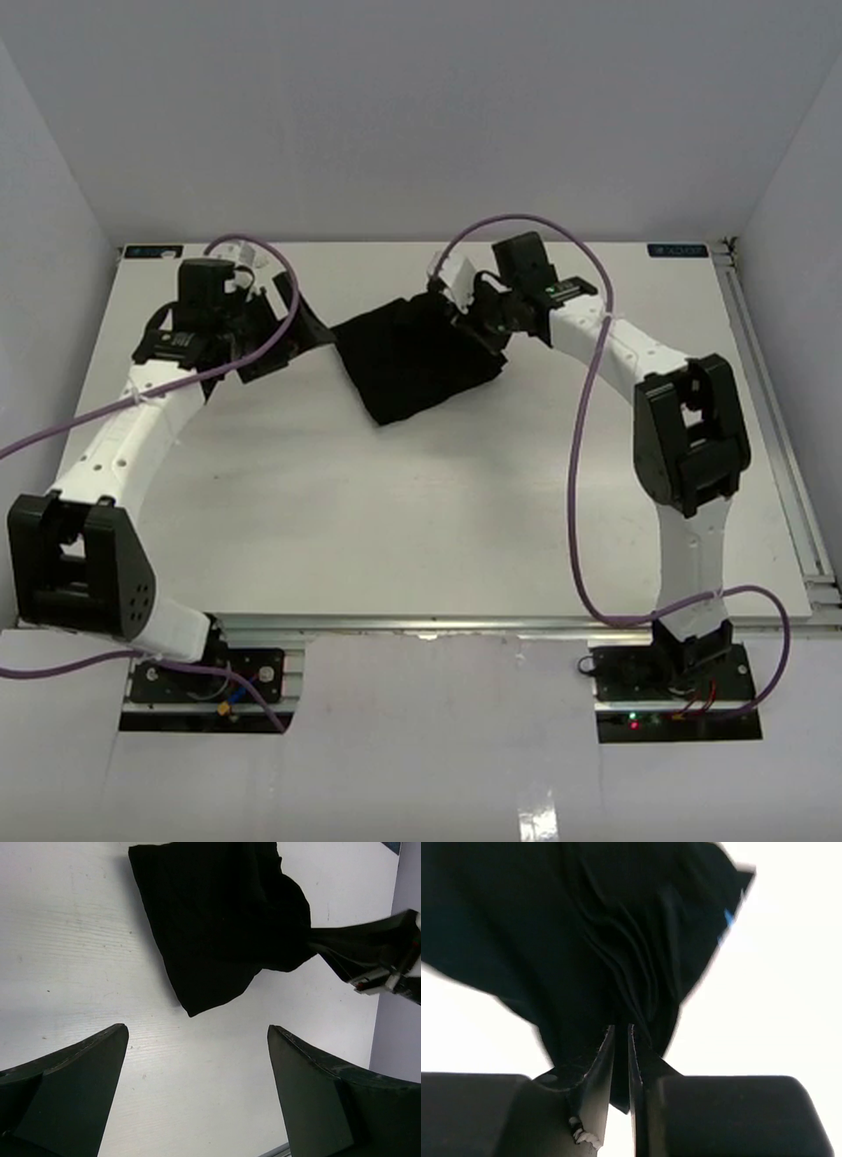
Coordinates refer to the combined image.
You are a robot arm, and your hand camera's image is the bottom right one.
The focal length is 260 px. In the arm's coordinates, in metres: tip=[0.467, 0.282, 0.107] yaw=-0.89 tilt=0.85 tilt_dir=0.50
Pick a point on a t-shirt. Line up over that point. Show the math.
T-shirt: at (586, 927)
Spot straight below the gripper: (608, 1019)
Gap right in the image ≈ -0.018 m
Gap up in the image ≈ 0.072 m
Image right, in the arm's axes = (cos(yaw), sin(yaw)) = (cos(-0.89), sin(-0.89)) = (0.629, -0.777)
Image up, in the arm's axes = (-sin(yaw), cos(yaw)) = (0.777, 0.629)
Move = gap right × image right + gap up × image up = -0.018 × (0.629, -0.777) + 0.072 × (0.777, 0.629) = (0.045, 0.059) m
Target = tip + move = (0.467, 0.282) + (0.045, 0.059) = (0.512, 0.341) m
Distance to move = √(0.045² + 0.059²) = 0.074 m
Lined up before the move (within 0.02 m)? 0.074 ≥ 0.02, so no
